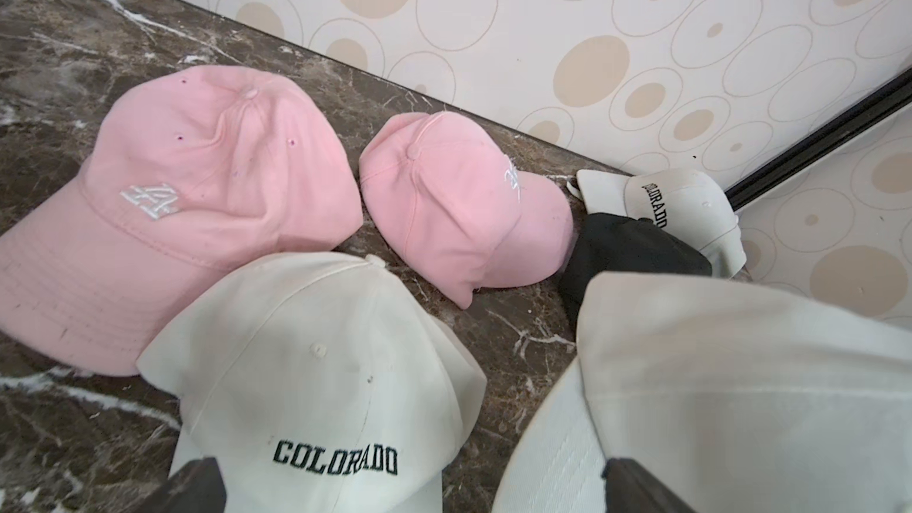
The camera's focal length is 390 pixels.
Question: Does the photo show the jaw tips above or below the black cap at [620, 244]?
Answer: below

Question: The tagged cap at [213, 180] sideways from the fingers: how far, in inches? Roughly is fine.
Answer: left: 6 inches

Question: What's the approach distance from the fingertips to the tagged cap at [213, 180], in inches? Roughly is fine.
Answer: roughly 8 inches

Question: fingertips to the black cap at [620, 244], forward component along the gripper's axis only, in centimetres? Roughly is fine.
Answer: roughly 32 centimetres

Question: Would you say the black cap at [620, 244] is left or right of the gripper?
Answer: right

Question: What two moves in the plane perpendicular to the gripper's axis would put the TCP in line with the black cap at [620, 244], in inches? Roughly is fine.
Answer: right: 9 inches, down: 4 inches

